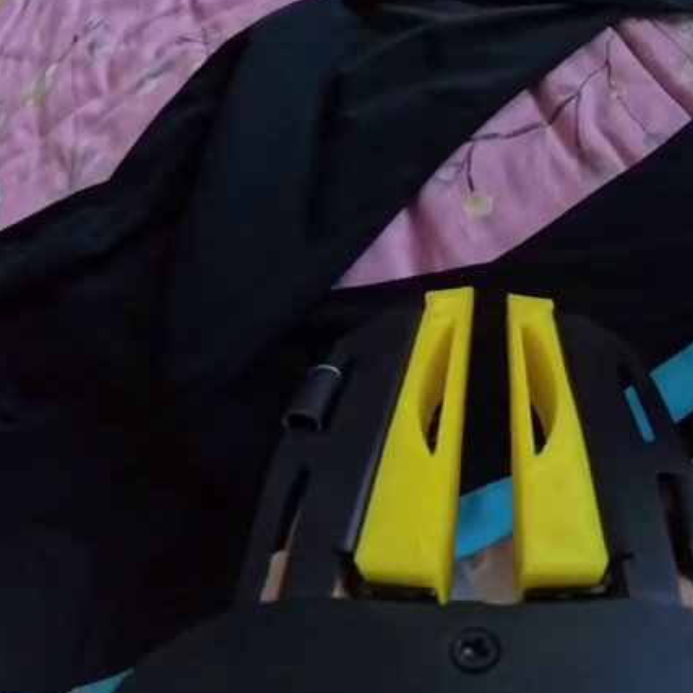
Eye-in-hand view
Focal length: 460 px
Compare the spot at pixel x=99, y=364 with the spot at pixel x=119, y=55: which one is closer to the camera?
spot at pixel x=99, y=364

What distance is the black long pants seen at x=357, y=99 from the camera at (cm)? Leave out the unit.
28.9

Which of the spot at pixel x=180, y=169 and the spot at pixel x=528, y=245 is at the front, depth-wise?
spot at pixel x=528, y=245

Checking: how far is the spot at pixel x=150, y=330 from my camera right now (cm)? Leave out the unit.
27.5

